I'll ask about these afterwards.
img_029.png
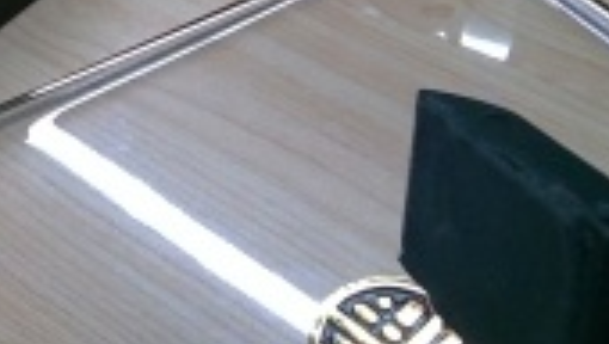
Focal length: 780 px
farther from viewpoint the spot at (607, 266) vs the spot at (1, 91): The spot at (1, 91).
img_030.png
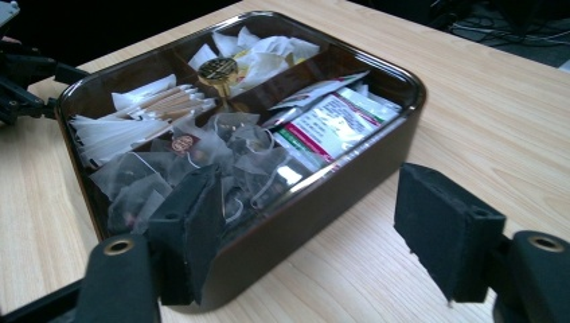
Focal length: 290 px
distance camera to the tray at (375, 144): 19.7 centimeters.
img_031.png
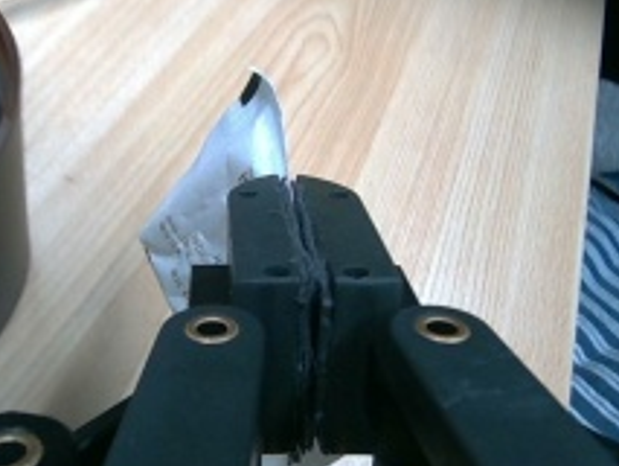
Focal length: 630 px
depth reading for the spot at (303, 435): 9.0 centimeters.
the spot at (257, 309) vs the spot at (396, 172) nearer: The spot at (257, 309).
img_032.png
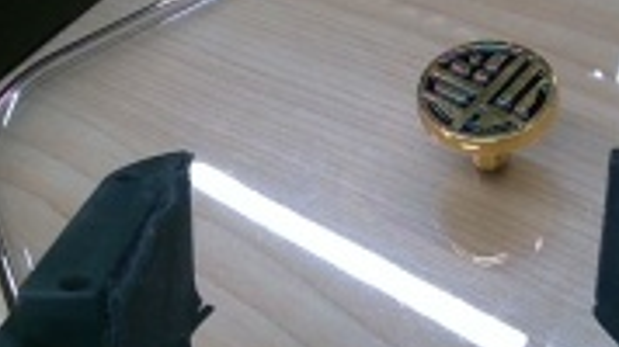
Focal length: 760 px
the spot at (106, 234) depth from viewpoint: 7.9 centimeters.
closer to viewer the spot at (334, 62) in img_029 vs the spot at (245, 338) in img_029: The spot at (245, 338) in img_029.
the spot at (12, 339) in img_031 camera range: 14.9 centimeters.
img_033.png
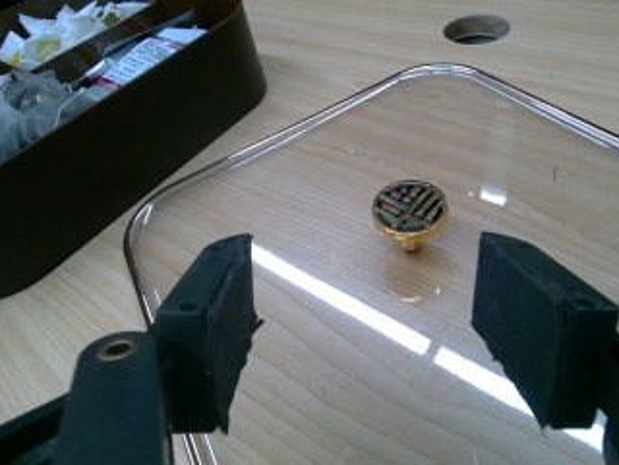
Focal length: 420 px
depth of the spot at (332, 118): 28.4 centimeters.
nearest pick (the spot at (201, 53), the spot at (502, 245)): The spot at (502, 245).
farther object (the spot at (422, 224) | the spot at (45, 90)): The spot at (45, 90).
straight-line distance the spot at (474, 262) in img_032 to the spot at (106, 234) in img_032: 12.1 centimeters.
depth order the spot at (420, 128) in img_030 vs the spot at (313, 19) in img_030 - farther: The spot at (313, 19) in img_030.
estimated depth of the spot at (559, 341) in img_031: 20.6 centimeters.
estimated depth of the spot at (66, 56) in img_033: 32.0 centimeters.
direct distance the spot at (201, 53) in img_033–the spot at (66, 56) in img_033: 13.0 centimeters.
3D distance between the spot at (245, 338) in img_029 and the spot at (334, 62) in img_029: 9.2 centimeters.
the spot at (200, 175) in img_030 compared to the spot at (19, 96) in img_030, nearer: The spot at (200, 175) in img_030.
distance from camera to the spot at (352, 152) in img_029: 22.3 centimeters.
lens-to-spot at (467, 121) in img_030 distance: 28.6 centimeters.
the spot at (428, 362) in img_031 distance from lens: 7.3 centimeters.
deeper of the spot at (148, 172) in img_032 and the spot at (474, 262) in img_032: The spot at (474, 262) in img_032.
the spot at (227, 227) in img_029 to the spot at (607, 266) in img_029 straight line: 14.0 centimeters.
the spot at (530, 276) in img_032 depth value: 17.7 centimeters.
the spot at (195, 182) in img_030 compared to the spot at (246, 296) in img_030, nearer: The spot at (195, 182) in img_030.
